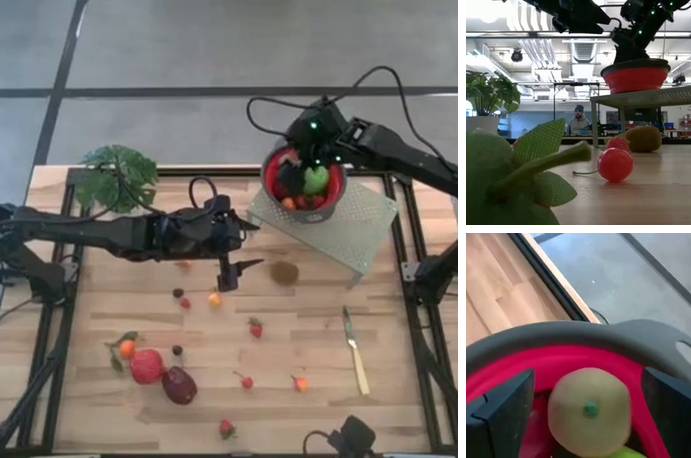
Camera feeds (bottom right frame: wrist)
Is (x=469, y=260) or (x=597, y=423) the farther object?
(x=469, y=260)

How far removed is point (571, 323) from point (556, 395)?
0.047 meters

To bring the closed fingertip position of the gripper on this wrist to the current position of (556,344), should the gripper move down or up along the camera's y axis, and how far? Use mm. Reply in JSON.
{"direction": "up", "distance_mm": 18}

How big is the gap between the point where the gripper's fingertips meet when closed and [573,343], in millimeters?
36

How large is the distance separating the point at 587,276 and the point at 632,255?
42.6cm

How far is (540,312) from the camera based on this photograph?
14.68 inches

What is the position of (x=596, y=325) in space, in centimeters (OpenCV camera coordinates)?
(1.1, -1.3, 13.2)

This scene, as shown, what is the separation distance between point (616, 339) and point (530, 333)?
5.4 centimetres

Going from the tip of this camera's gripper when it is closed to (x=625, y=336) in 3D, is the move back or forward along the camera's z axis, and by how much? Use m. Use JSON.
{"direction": "forward", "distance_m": 0.021}

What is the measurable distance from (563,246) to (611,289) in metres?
0.512

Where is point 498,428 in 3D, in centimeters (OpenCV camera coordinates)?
(-2.6, 2.7, 6.5)

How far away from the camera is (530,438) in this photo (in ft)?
0.457

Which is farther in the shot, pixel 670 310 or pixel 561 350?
pixel 670 310

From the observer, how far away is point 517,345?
0.419 ft

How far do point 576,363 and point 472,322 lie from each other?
0.925ft

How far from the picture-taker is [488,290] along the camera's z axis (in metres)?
0.379

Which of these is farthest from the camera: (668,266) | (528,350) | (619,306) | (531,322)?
(668,266)

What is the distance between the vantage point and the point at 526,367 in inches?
5.55

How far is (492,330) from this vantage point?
1.149ft

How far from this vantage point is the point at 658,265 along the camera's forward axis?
157.7 centimetres

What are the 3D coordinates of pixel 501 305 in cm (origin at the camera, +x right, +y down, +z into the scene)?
(-14.2, -7.3, 37.0)

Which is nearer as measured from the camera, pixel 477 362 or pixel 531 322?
pixel 477 362

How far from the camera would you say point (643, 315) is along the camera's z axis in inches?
54.86

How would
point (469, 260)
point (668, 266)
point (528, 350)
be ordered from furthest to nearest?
point (668, 266) > point (469, 260) > point (528, 350)

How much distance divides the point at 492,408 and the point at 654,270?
171.5 cm

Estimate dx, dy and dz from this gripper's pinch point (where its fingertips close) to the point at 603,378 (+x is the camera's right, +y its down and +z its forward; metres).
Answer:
(0.006, 0.000, 0.002)

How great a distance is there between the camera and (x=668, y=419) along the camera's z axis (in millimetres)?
84
